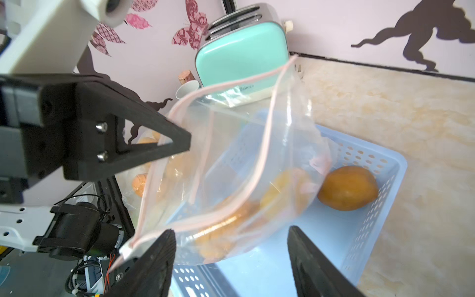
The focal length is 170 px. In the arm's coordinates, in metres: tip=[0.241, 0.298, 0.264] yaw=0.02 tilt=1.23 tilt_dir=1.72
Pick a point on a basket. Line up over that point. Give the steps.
Basket: at (254, 273)
Going straight down, the gripper lands at: (282, 282)
Error right in the picture: about -0.044 m
Error up in the picture: about 0.011 m
Picture right, in the arm's axes = (cos(yaw), sin(yaw)) = (cos(0.02), sin(0.02)) = (1.000, 0.020)
Picture up, in the arm's axes = (-sin(yaw), cos(yaw)) = (-0.020, 1.000)
Move = error right * picture right + error up * picture up = -0.044 * (1.000, 0.020) + 0.011 * (-0.020, 1.000) = (-0.044, 0.010) m
Goal = tip + move = (0.241, 0.298) + (-0.044, 0.010) = (0.197, 0.308) m
Length of the move = sqrt((-0.044)^2 + 0.010^2) = 0.045 m
Lined up already (within 0.02 m)? 0.045 >= 0.02, so no
